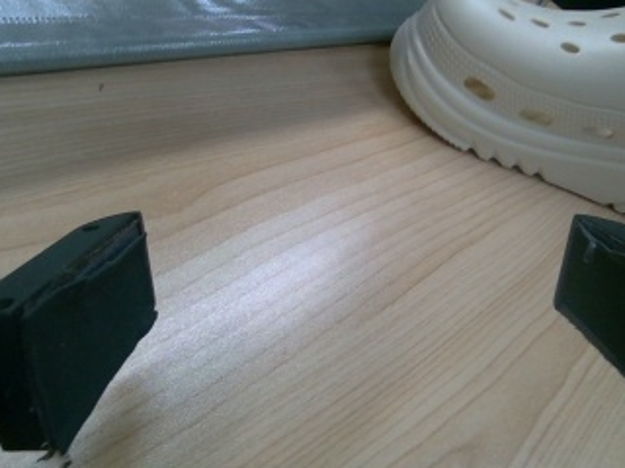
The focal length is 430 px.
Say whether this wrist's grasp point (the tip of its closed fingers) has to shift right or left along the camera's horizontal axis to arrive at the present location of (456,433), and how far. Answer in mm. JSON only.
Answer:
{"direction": "right", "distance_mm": 36}

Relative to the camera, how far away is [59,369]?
0.063m

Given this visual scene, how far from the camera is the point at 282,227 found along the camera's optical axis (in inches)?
6.68

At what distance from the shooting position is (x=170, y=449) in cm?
11.5

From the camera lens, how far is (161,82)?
193 millimetres

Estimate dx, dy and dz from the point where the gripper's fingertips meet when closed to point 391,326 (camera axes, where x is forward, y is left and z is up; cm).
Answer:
(4.9, -1.6, -3.3)

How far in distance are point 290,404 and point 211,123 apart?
0.402 feet

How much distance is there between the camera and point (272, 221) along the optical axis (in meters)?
0.169

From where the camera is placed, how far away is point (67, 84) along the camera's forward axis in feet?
0.570

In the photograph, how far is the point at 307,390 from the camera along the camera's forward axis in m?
0.136

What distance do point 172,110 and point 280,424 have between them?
0.136 meters

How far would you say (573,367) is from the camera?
17.9 cm

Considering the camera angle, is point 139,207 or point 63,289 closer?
point 63,289

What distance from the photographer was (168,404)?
12.1cm

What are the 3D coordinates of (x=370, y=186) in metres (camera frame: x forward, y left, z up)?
(0.201, -0.028, 0.023)

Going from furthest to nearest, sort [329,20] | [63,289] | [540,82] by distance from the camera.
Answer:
1. [329,20]
2. [540,82]
3. [63,289]

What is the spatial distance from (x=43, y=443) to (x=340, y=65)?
0.239 m

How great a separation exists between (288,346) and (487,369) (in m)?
0.081

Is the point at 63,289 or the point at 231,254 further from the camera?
the point at 231,254

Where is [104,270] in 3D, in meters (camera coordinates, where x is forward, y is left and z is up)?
(0.073, 0.035, -0.006)

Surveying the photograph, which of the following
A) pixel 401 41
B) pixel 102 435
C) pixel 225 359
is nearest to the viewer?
pixel 102 435

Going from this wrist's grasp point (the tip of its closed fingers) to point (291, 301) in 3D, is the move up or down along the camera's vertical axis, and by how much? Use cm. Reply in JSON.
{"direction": "down", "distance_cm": 2.2}

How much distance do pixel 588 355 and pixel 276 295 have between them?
0.476ft

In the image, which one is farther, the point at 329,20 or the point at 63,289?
the point at 329,20

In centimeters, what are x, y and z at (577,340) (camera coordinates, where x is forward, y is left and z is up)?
(18.8, -12.1, -4.9)

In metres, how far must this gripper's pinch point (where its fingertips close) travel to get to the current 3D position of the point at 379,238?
0.074
